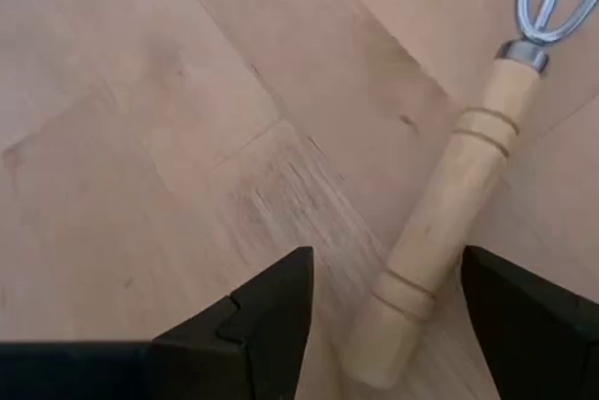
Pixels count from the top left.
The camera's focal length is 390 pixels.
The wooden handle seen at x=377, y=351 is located 24 millimetres from the end effector's fingertips.
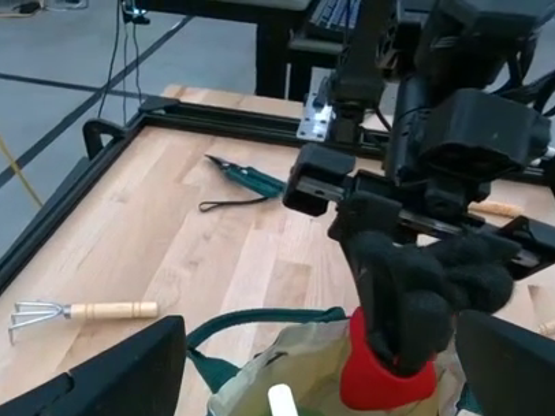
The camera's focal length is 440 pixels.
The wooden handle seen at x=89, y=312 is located 434 millimetres from the end effector's fingertips.
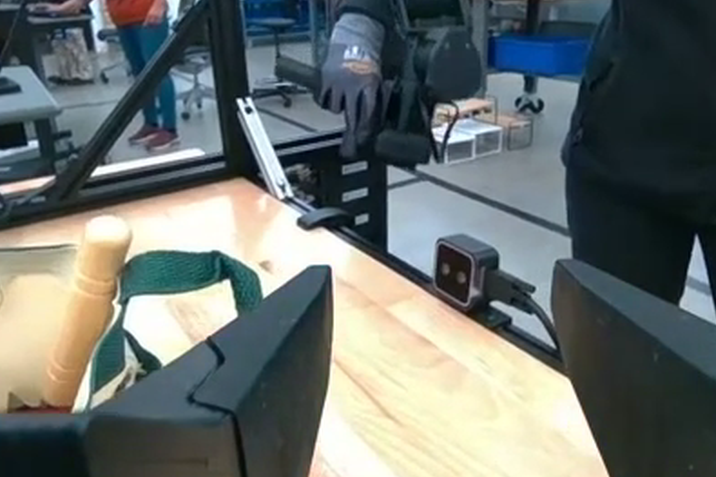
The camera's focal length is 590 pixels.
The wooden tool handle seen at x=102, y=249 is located 158 millimetres from the end effector's fingertips.
